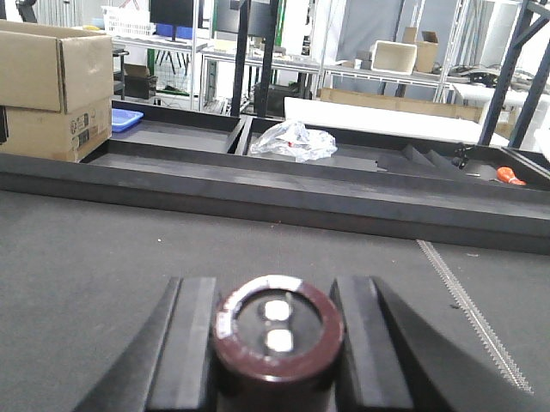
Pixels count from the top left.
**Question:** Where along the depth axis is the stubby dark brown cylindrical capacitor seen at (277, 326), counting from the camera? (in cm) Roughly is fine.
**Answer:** 9 centimetres or so.

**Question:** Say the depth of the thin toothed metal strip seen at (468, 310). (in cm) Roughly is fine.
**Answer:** Maybe 64 centimetres.

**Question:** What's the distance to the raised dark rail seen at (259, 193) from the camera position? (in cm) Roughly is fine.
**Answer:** It's roughly 79 centimetres from the lens.

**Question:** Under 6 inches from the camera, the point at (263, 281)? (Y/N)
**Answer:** Y

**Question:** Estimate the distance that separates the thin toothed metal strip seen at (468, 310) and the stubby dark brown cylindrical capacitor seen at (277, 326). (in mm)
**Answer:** The distance is about 640 millimetres.

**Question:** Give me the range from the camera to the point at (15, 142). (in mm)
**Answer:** Somewhere near 807 millimetres.

